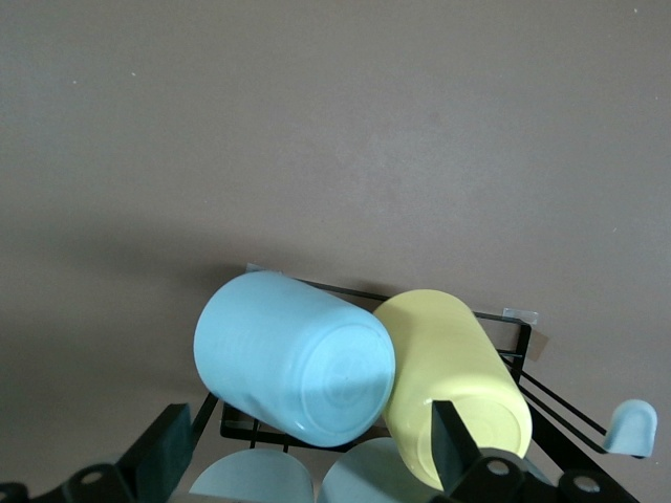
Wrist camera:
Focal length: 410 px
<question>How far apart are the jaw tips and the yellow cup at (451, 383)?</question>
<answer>approx 58 mm</answer>
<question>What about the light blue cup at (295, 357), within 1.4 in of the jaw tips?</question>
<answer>Yes</answer>
